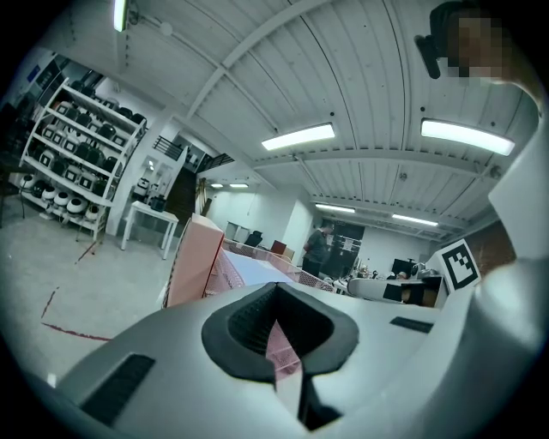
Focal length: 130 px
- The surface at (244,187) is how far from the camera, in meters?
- Maybe 5.007m.
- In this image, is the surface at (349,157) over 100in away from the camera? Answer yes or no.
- No
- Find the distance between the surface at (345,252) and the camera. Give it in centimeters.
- The camera is 446.1cm from the surface at (345,252).
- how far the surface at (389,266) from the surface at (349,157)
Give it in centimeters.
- Best guess: 428.2cm.
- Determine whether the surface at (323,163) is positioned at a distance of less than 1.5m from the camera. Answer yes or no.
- No
